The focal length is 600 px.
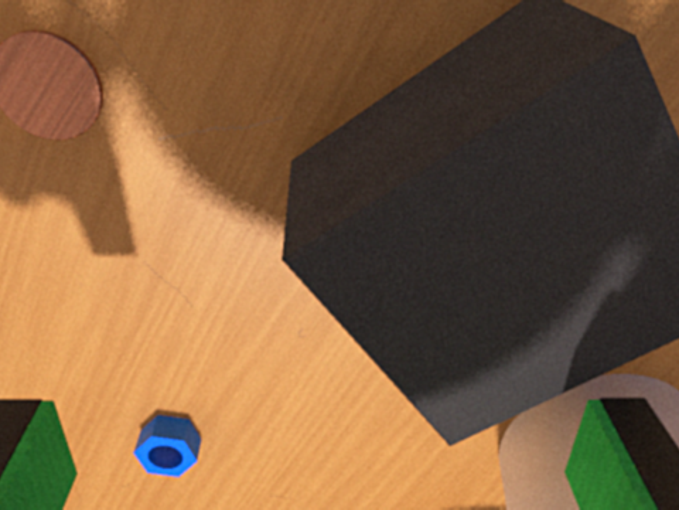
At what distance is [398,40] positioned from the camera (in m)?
0.124

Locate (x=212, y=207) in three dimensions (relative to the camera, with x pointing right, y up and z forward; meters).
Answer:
(-0.030, 0.011, 0.142)

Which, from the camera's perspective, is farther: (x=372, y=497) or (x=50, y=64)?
(x=372, y=497)

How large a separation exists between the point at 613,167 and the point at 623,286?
0.91 inches

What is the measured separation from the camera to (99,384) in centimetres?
17.1

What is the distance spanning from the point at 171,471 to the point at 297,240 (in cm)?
11.0

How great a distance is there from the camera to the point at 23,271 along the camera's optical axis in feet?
0.492

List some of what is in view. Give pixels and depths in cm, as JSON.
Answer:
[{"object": "block", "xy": [509, 221], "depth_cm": 9.6}, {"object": "nut", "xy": [163, 455], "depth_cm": 18.1}, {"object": "coin", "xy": [45, 84], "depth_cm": 12.4}]

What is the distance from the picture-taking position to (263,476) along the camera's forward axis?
194 millimetres

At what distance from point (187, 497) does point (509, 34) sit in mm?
170

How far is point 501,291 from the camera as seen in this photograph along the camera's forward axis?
10.3 centimetres

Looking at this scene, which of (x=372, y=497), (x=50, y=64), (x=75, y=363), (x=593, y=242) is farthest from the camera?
(x=372, y=497)

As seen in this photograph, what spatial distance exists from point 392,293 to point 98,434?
123mm

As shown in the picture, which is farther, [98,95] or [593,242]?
[98,95]

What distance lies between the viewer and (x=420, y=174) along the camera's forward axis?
0.092 m

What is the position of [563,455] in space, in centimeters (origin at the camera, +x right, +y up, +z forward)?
(5.9, -5.2, 15.8)

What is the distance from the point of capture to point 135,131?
0.132m

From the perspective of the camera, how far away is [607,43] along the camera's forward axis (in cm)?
8.6
